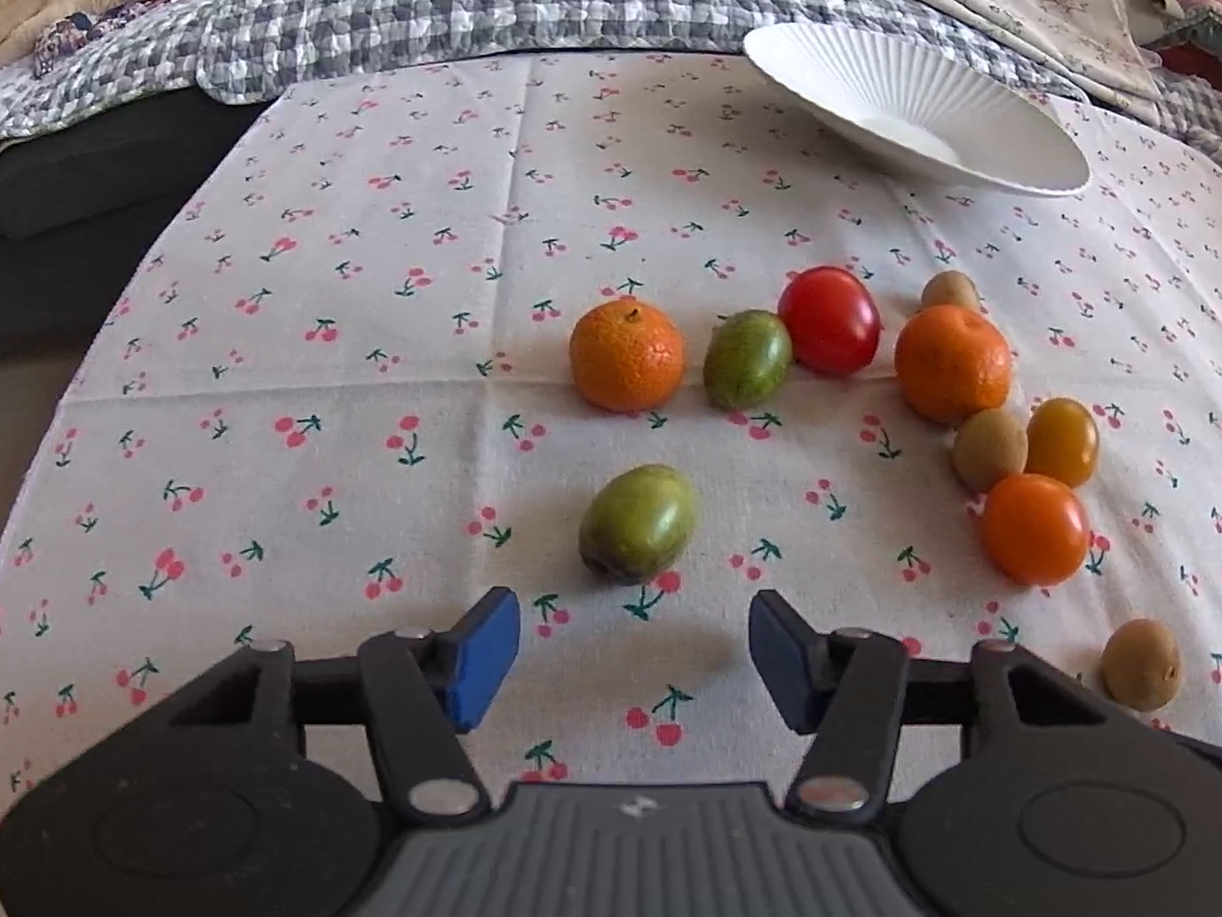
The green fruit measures 2.7 centimeters across.
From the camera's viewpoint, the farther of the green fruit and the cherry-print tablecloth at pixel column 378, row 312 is the cherry-print tablecloth.
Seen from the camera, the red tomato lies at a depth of 21.6 centimeters.
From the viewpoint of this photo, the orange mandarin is 19.9 centimeters away.
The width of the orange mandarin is 3.7 centimeters.
